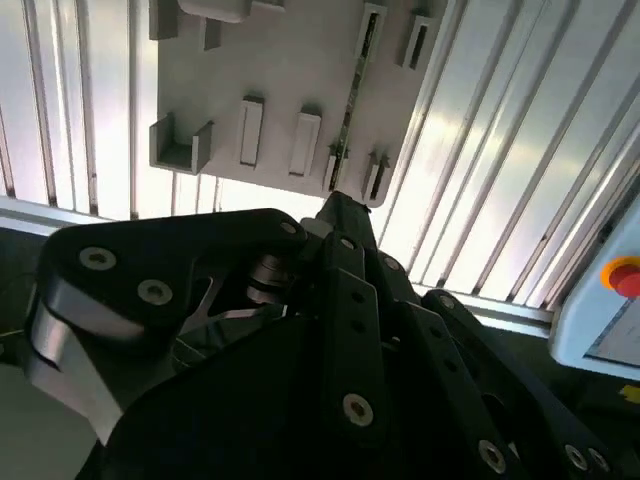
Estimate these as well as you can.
Work out how far point x=273, y=53 is from the camera's viewpoint. Use inches.

about 11.9 in

What's the z-distance of point x=387, y=158 from the camera? Use inches.

about 13.4 in

depth of point x=514, y=226
Use inches.

about 15.0 in

For point x=597, y=116 and point x=358, y=379, which is farther from the camera?

point x=597, y=116

What's the camera's distance to point x=32, y=90? Use inches.

about 13.0 in

Estimate, in the real 3D scene, the distance from point x=273, y=53 to point x=113, y=171. Use inches.

about 7.3 in

